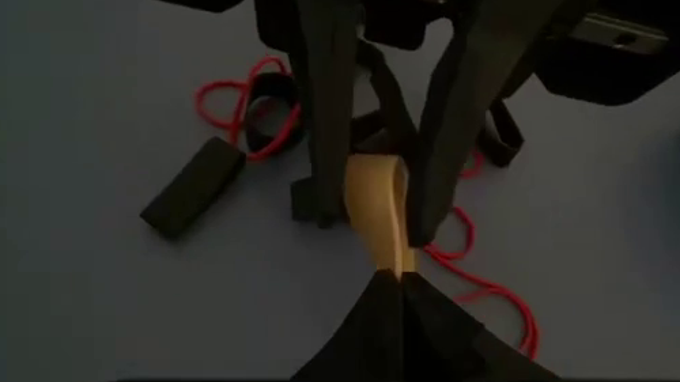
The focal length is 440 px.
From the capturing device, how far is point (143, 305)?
0.199 metres

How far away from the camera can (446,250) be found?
0.242 m

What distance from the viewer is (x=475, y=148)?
0.941 feet

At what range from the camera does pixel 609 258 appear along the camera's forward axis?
0.260 metres

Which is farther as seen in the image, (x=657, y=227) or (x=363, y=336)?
(x=657, y=227)

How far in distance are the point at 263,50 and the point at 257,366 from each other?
0.201 m

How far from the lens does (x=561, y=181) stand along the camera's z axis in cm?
28.6

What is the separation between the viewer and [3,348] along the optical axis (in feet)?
0.593

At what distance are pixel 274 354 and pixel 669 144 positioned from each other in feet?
1.081

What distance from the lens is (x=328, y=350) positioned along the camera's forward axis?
2.58 inches

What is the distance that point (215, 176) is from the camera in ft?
0.728

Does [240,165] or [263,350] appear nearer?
[263,350]

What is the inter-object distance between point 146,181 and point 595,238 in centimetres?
26.3

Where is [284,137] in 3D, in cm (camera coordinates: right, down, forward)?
(-2.9, -2.8, 24.0)

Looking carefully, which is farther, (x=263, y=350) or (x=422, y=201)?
(x=263, y=350)

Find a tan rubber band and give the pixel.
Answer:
(380,212)

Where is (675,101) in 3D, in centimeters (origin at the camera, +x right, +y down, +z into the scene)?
(28.0, -7.5, 35.8)

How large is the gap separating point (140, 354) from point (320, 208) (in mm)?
133
